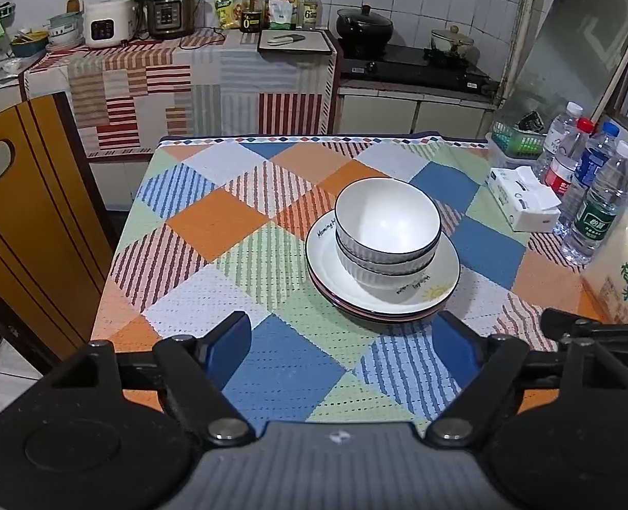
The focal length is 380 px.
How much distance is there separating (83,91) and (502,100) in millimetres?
1692

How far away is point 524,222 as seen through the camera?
58.8 centimetres

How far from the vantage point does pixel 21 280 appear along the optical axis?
18.98 inches

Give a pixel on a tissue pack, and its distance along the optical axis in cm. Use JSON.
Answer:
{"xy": [523, 199], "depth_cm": 58.9}

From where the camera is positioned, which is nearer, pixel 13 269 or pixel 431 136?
pixel 13 269

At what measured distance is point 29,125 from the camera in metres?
0.499

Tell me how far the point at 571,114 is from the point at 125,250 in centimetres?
80.0

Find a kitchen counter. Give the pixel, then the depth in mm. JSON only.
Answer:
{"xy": [179, 66], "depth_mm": 1252}

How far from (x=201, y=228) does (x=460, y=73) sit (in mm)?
1415

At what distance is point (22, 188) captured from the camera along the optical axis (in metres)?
0.499

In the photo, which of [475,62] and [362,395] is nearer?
[362,395]

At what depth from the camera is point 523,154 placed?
26.90 inches

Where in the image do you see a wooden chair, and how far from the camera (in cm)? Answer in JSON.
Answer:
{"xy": [10, 230], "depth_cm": 46.7}

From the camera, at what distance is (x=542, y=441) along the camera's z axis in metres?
0.051

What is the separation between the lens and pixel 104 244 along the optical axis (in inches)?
29.31

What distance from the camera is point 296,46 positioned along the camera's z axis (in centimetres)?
126.4

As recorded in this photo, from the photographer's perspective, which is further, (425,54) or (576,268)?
(425,54)

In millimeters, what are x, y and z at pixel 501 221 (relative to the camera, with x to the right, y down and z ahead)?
(334, -57, 625)

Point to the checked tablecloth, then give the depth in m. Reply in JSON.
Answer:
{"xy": [210, 225], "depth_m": 0.574}

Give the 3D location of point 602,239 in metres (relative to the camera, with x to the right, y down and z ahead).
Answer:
(0.470, -0.017, 0.495)

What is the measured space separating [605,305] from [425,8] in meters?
1.693
